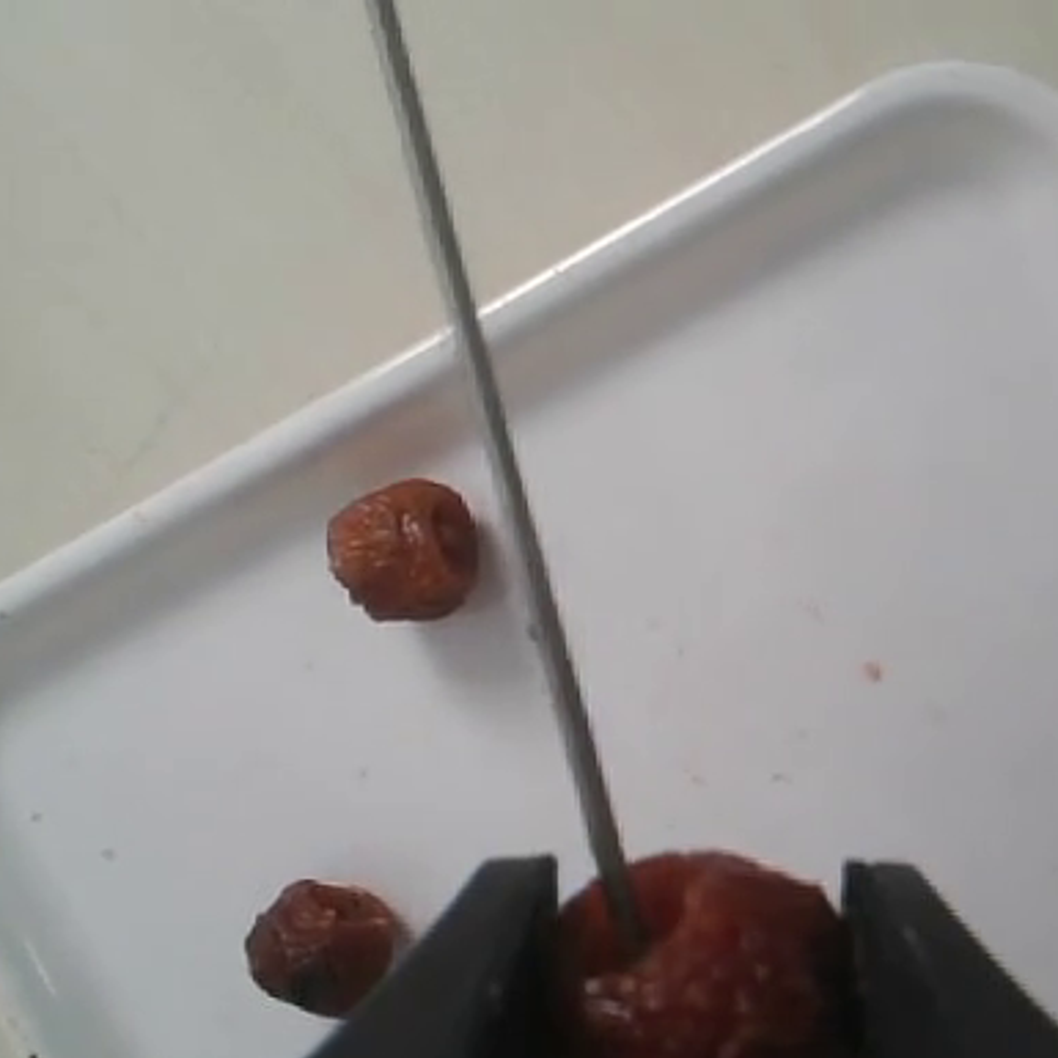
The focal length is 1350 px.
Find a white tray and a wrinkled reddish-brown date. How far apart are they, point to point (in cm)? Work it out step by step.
White tray: at (941, 575), depth ≈ 24.0 cm
Wrinkled reddish-brown date: at (710, 1042), depth ≈ 10.0 cm
Offset in the image plane ≈ 5.6 cm
Depth offset = 24.0 − 10.0 = 14.0 cm
Total distance = √(offset in the image plane² + depth offset²) = √(5.6² + 14.0²) = 15.1 cm
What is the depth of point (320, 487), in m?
0.258
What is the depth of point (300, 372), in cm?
25.7
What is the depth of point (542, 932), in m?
0.104
